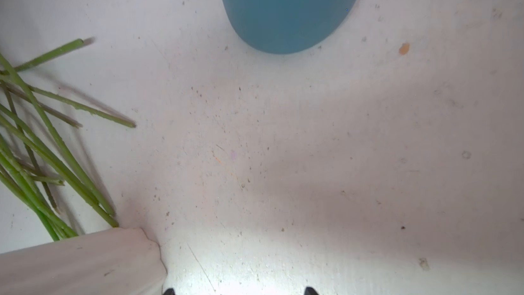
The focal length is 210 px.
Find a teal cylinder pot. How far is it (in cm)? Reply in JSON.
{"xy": [283, 20], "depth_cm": 13.5}
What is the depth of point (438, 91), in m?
0.143
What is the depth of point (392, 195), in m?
0.149
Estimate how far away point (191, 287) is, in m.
0.191
